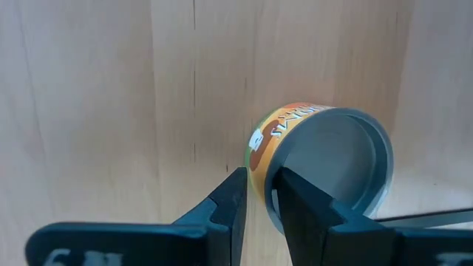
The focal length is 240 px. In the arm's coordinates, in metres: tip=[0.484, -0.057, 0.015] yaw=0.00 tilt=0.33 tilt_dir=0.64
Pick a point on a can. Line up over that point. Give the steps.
Can: pixel (324, 159)
Spot straight below the gripper: (260, 177)
Error right in the image ≈ 0.037 m
Error up in the image ≈ 0.003 m
Image right, in the arm's axes = (cos(yaw), sin(yaw)) = (cos(0.00), sin(0.00)) = (1.000, 0.000)
Image up, in the arm's axes = (-sin(yaw), cos(yaw)) = (0.000, 1.000)
Move = error right * image right + error up * image up = 0.037 * (1.000, 0.000) + 0.003 * (0.000, 1.000) = (0.037, 0.003) m
Target = tip + move = (0.484, -0.057) + (0.037, 0.003) = (0.521, -0.054) m
Distance to move = sqrt(0.037^2 + 0.003^2) = 0.037 m
Lined up to begin with (within 0.02 m)? 0.037 >= 0.02, so no
